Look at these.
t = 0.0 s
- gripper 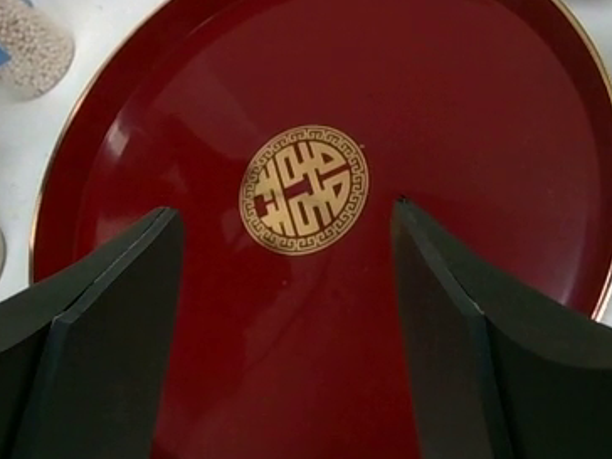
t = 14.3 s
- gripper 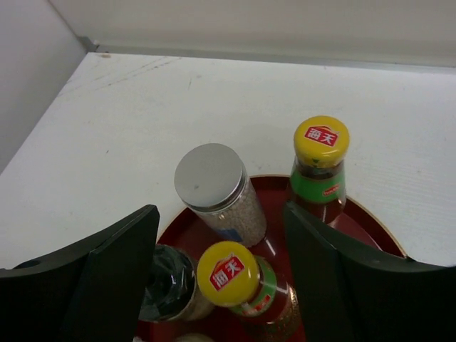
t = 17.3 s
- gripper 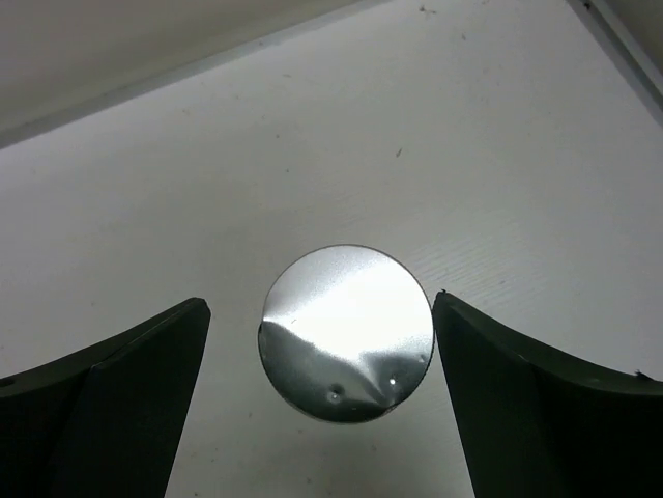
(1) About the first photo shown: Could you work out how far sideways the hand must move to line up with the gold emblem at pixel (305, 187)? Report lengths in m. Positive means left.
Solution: -0.005
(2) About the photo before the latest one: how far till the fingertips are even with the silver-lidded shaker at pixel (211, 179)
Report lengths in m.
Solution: 0.057
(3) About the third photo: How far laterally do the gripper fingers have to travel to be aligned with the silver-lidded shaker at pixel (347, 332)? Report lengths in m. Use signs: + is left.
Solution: -0.009
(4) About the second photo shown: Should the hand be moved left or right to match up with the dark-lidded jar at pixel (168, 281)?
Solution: left
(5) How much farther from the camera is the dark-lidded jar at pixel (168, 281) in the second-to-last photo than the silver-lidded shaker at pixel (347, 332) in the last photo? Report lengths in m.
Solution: 0.101
